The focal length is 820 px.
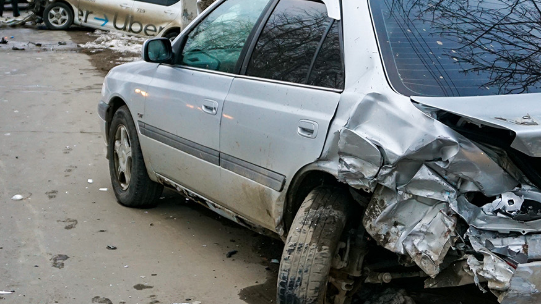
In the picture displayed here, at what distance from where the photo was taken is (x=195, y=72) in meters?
5.07

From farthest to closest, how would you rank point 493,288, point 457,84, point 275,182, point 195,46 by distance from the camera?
1. point 195,46
2. point 275,182
3. point 457,84
4. point 493,288

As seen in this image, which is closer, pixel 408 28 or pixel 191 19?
pixel 408 28

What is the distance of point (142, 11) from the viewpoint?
18532 mm

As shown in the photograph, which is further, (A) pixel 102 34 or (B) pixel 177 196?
(A) pixel 102 34

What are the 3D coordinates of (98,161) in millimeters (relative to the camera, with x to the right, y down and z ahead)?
(-1508, 77, 7388)

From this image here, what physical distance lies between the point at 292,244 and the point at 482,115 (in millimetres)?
1142

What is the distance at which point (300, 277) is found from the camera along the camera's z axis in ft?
12.3

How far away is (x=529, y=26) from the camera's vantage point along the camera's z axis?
3854 millimetres

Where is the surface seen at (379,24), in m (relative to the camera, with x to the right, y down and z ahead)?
(0.51, -0.59, 3.77)

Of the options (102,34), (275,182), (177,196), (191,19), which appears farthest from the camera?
(102,34)

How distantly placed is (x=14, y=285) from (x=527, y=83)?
285cm

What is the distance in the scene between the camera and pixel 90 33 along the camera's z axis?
779 inches

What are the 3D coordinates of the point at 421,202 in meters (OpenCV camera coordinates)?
(0.60, 0.20, 3.24)

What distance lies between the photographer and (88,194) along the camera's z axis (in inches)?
250

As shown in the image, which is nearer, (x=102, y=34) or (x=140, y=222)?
(x=140, y=222)

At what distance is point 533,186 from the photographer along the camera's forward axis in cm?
305

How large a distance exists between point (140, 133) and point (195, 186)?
884 millimetres

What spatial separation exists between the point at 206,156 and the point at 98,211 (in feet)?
4.82

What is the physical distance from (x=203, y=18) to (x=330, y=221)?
2081 millimetres

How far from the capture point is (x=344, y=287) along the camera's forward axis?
12.7 ft

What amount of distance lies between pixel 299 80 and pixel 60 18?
663 inches

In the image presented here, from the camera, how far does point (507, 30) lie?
12.5 ft
